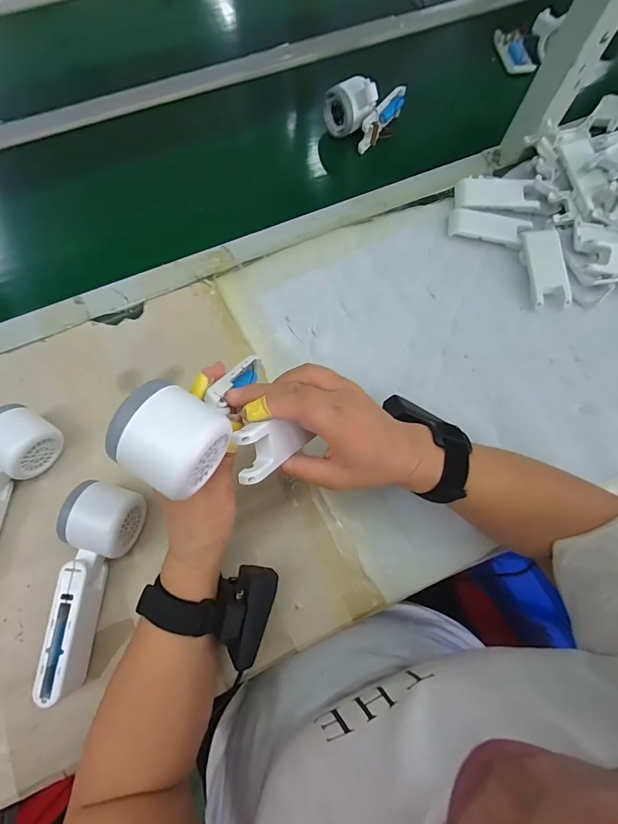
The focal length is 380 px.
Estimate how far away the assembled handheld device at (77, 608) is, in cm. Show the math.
Edge pixels: (118, 486), (36, 705)
True size ≈ 20.2 cm
Size in the image = sqrt((118 - 36)^2 + (705 - 486)^2) = 234 px
Distance from the camera = focal length * true size / size in the image = 380 * 20.2 / 234 = 32.8 cm
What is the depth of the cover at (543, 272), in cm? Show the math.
Edge pixels: (547, 229), (563, 305)
True size ≈ 9.1 cm
Size in the image = sqrt((563 - 547)^2 + (305 - 229)^2) = 78 px
Distance from the camera = focal length * true size / size in the image = 380 * 9.1 / 78 = 44.3 cm
